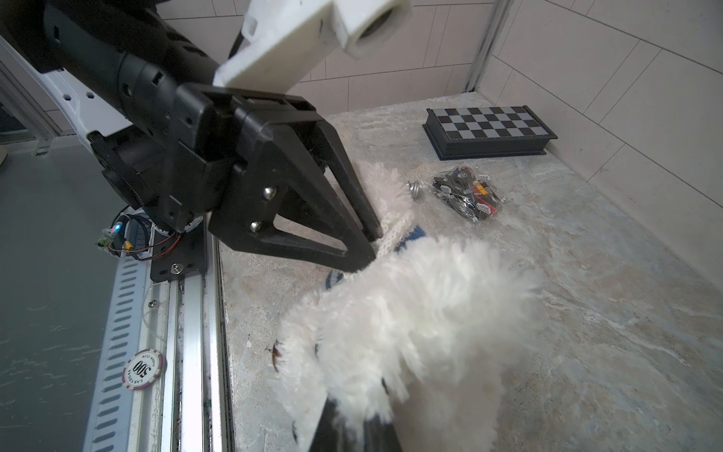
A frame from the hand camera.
Distance of the poker chip at (142,369) from the lens?
It's roughly 288 mm from the lens.
From the camera's point of view, which is nearer: point (309,166) or point (186,408)?
Pretty sure it's point (309,166).
Along the viewing direction, how far away is point (174,122)?
It's about 103 mm away.
Measure how far point (136,229) and the poker chip at (142,369) are from each other.
199 mm or so.
Is point (136,229) nearer to the camera than point (139,389), or the other way round?
Point (139,389) is nearer.
What depth does the camera see point (247,199) at?
Close to 126 mm.
Give me the range from the camera to point (611,340).
Estimated at 340 mm.
